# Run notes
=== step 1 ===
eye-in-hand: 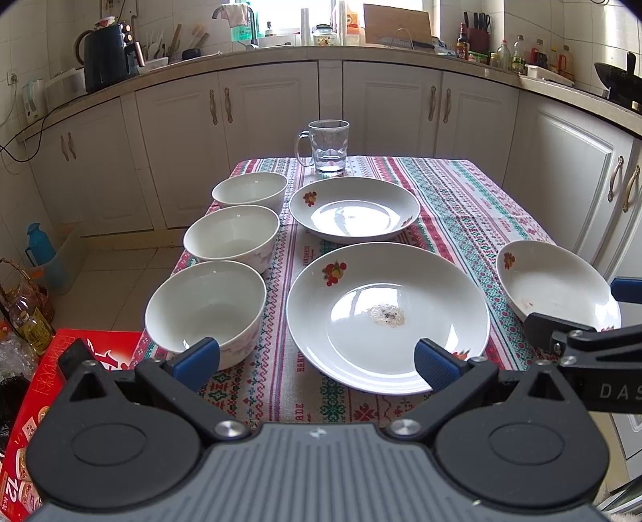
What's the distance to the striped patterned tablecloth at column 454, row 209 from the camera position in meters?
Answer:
around 0.45 meters
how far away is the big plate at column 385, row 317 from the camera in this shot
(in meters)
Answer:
around 0.27 meters
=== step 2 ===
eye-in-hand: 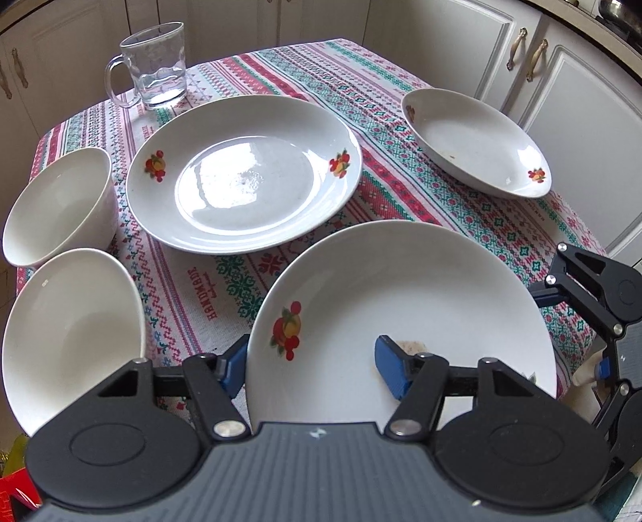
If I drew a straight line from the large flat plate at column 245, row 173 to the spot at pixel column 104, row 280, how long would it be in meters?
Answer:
around 0.14 meters
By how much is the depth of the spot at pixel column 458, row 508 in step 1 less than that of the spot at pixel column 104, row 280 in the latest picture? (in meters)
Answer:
0.10 meters
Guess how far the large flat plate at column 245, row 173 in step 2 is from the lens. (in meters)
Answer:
around 0.24 meters
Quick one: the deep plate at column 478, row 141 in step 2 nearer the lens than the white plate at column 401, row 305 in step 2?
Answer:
nope
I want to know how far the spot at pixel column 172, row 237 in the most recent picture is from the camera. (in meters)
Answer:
around 0.17 meters
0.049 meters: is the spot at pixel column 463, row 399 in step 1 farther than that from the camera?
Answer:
yep
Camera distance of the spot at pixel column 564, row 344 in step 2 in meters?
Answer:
around 0.18 meters
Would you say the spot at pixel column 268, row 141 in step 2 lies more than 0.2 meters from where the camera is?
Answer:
yep
